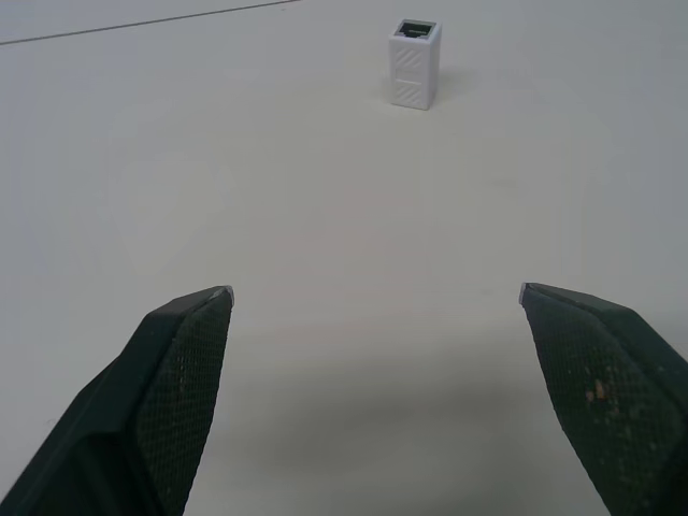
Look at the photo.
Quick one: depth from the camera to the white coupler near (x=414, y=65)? From the lens, the white coupler near (x=414, y=65) is about 19.6 cm away.
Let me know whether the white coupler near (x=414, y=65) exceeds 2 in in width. No
